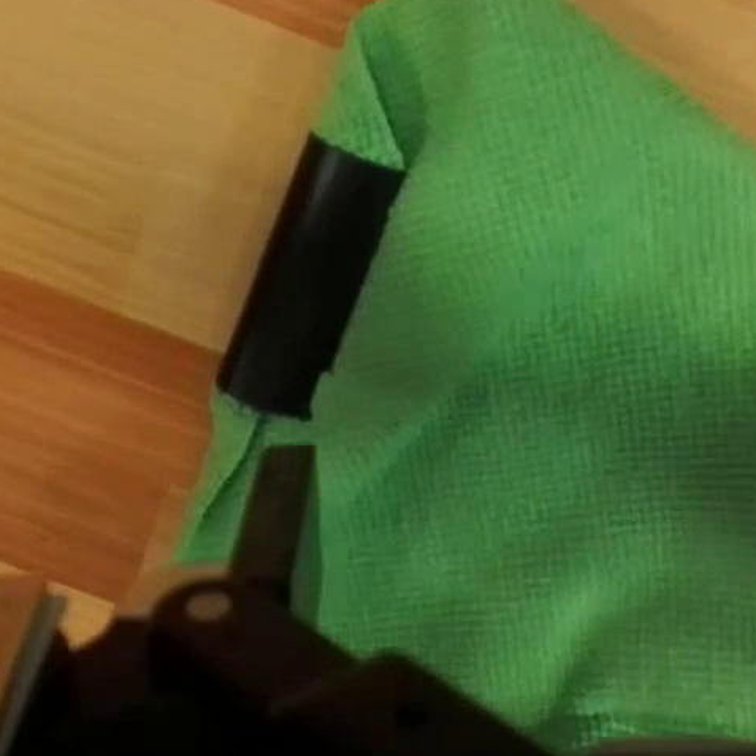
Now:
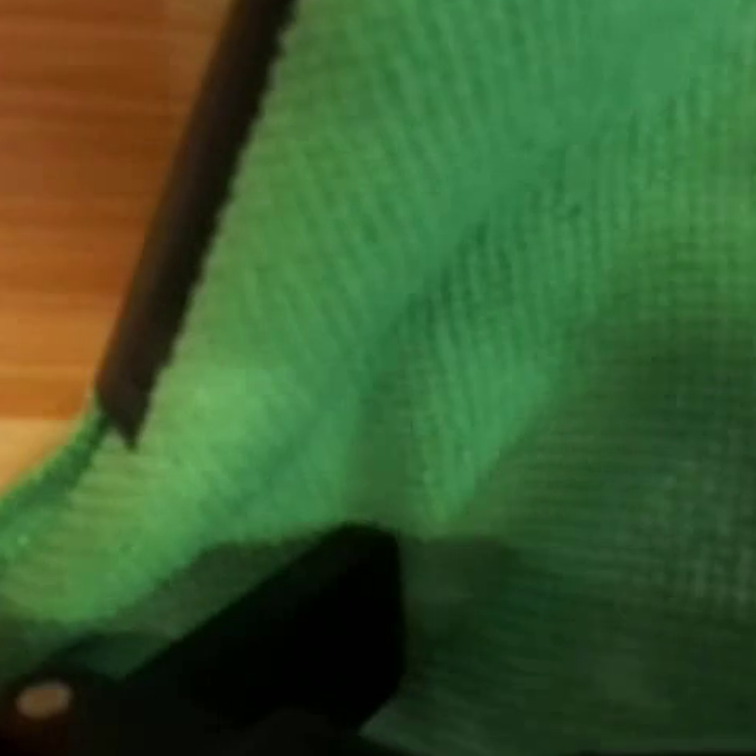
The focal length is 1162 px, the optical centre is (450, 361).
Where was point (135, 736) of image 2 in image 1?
on the gripper
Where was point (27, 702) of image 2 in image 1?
on the gripper
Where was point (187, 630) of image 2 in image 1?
on the gripper
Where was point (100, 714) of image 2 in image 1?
on the gripper
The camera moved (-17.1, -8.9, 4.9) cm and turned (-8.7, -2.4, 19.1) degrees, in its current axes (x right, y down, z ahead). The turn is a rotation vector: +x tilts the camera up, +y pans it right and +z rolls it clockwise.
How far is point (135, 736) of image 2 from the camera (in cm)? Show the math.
In image 1: it moves with the camera, so can't triangulate
Estimated depth ≈ 10.0 cm
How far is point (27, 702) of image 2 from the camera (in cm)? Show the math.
In image 1: it moves with the camera, so can't triangulate
Estimated depth ≈ 9.8 cm
